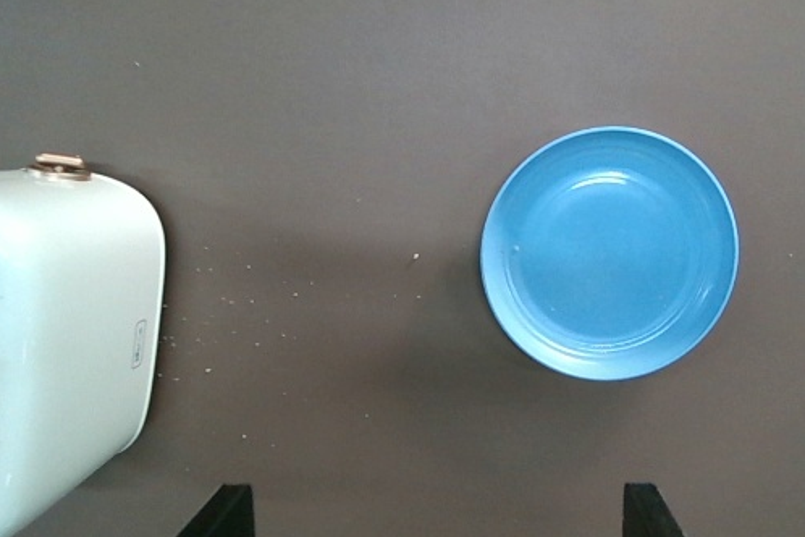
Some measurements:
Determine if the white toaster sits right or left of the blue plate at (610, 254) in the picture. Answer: left
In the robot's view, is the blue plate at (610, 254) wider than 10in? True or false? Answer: false
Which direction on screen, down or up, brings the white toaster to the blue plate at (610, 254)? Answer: up
